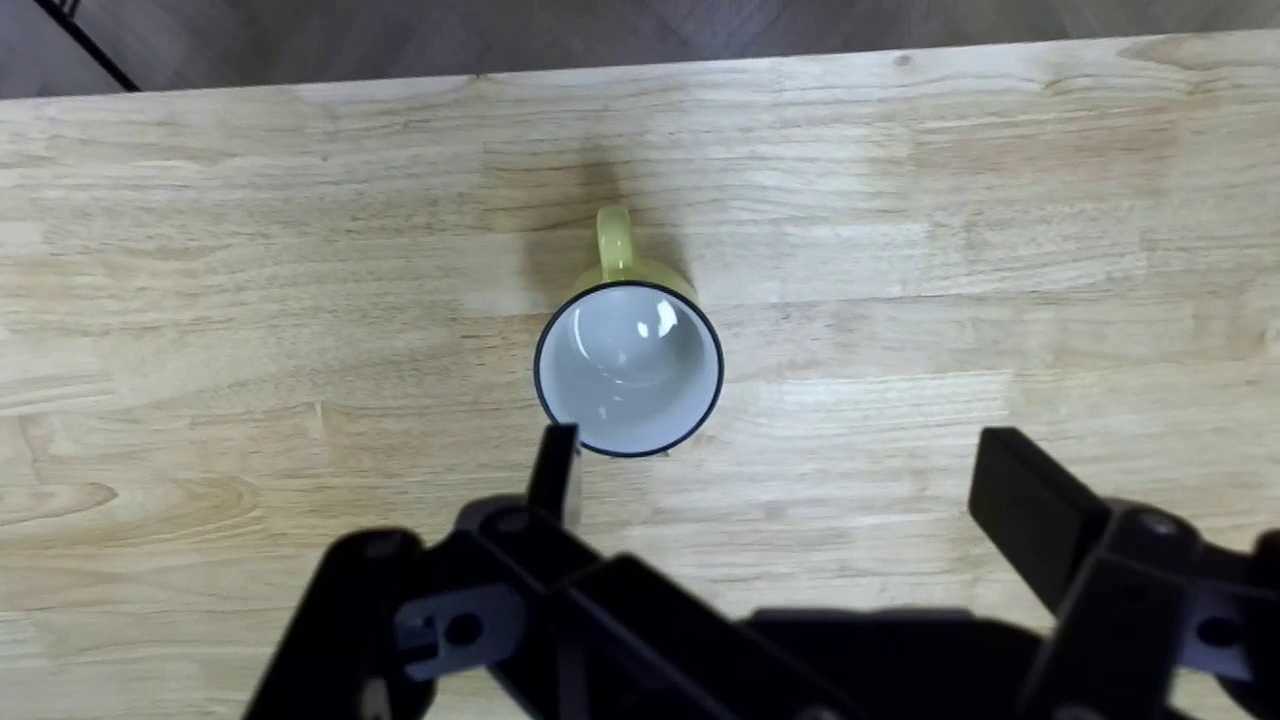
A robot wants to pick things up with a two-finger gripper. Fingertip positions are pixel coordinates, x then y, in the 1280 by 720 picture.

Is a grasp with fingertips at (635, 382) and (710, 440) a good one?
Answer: Yes

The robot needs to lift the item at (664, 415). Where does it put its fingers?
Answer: [[658, 346], [740, 280]]

